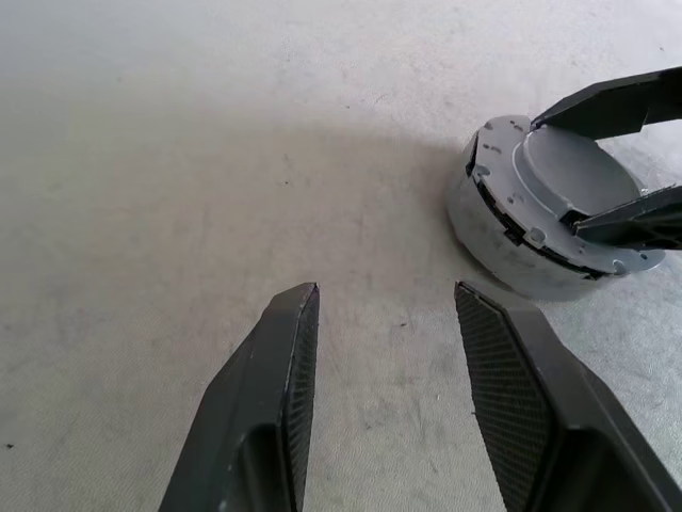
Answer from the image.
Question: Where along the depth axis is the motor housing seen at (533, 213), counting from the camera? In inches, please. Reply in plain English.
Answer: The motor housing seen at (533, 213) sits 6.4 inches from the camera.

Question: So how far away from us is the surface at (244, 74) in this picture? In inches, please. Reply in plain English.
Answer: The surface at (244, 74) is at a depth of 8.5 inches.

Question: For the surface at (305, 153) and the surface at (156, 450), whose distance to the camera is larger? Reply in plain English.
Answer: For the surface at (305, 153) versus the surface at (156, 450), the deeper object is the surface at (305, 153).

